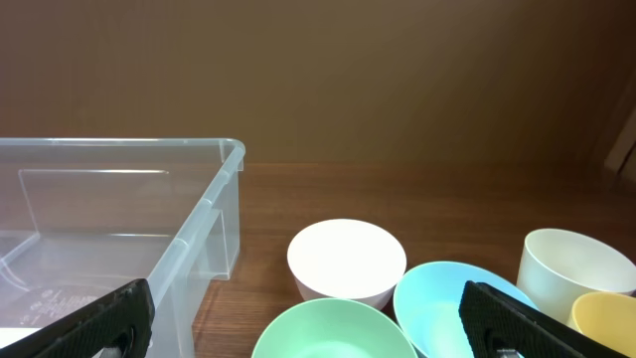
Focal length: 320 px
Figure out whether the light blue bowl at (x=427, y=296) lies left or right of the hand. Format: JSON
=> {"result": "right"}
To point the jaws dead-on at the container at (x=330, y=327), how much should they move horizontally and vertically in the tool frame? I need it in millimeters. Format: JSON Positive means right and down.
=> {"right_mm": 13, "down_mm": 163}
Approach-axis distance from fingertips to the light blue bowl at (x=427, y=296), please. I need it in millimeters. Format: JSON
=> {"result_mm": 168}
What forward distance along the tool axis separates the fingertips from the container at (x=330, y=327)? I need it in millimeters. Format: JSON
=> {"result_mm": 128}
How much should the hand move up or down, in its own frame, to line up with the light blue bowl at (x=427, y=296)? I need it in millimeters. Format: JSON Positive means down.
=> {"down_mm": 166}
